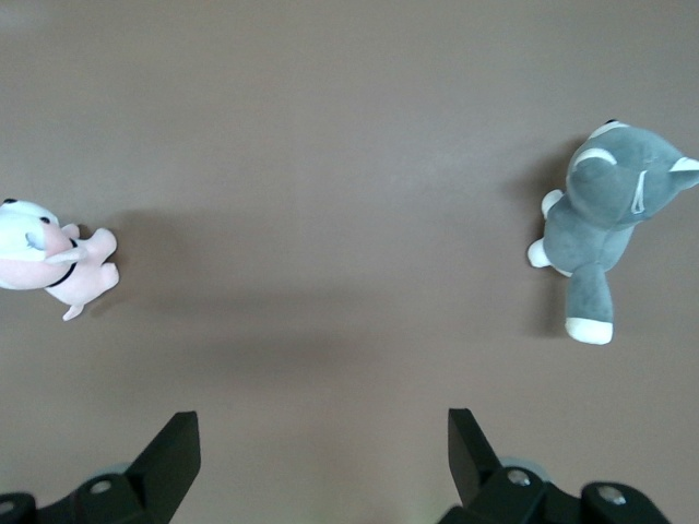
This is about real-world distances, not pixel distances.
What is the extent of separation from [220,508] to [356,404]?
300mm

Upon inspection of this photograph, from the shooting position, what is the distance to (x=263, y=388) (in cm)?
67.5

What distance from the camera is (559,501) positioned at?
0.10 meters

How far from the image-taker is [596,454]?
64.9cm

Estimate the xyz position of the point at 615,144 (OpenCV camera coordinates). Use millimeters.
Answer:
(292, -132, 465)

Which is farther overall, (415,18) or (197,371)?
(197,371)

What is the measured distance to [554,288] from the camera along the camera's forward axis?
0.62 meters

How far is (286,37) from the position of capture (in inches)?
24.10

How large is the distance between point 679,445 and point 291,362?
60.8 centimetres

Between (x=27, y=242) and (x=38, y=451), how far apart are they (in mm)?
429

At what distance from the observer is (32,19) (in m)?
0.64

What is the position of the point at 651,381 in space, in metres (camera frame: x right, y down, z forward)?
(0.451, 0.178, 0.630)

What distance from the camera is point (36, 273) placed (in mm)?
523

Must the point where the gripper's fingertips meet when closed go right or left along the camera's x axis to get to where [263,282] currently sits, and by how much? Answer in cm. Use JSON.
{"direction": "left", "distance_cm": 12.6}

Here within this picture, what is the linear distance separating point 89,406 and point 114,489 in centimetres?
73.4

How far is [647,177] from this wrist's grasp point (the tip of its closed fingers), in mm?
467

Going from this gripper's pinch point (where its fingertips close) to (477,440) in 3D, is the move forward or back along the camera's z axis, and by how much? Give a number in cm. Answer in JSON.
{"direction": "back", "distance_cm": 4.0}

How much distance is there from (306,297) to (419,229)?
20.1 centimetres

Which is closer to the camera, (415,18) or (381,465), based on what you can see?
(415,18)

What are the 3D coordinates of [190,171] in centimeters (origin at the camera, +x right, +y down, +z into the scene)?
(-24.7, -14.0, 64.4)

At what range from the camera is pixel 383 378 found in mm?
660

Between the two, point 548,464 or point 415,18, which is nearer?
point 415,18

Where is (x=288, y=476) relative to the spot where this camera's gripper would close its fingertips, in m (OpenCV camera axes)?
(-0.093, 0.290, 0.526)

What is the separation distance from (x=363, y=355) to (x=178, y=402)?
1.032ft

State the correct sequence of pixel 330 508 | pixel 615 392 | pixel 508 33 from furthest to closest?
1. pixel 330 508
2. pixel 615 392
3. pixel 508 33

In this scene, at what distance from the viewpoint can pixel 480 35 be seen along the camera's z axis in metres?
0.59

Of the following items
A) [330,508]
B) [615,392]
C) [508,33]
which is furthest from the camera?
[330,508]
